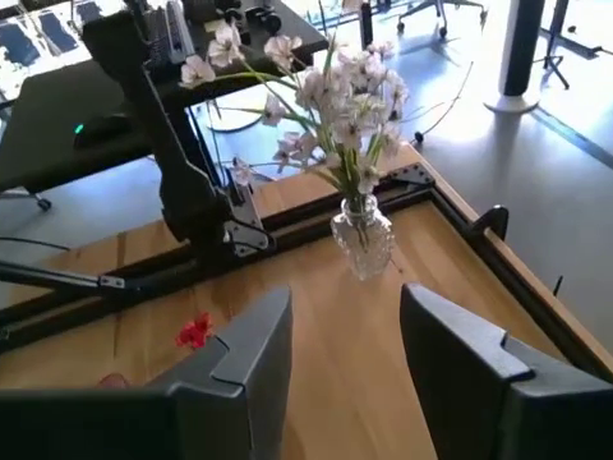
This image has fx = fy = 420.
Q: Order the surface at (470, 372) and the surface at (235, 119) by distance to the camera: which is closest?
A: the surface at (470, 372)
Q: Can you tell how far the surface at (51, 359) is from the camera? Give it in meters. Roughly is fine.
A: 0.60 m
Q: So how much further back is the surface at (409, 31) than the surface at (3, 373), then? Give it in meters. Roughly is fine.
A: 2.73 m
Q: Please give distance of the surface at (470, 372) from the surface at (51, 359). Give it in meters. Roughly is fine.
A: 0.69 m
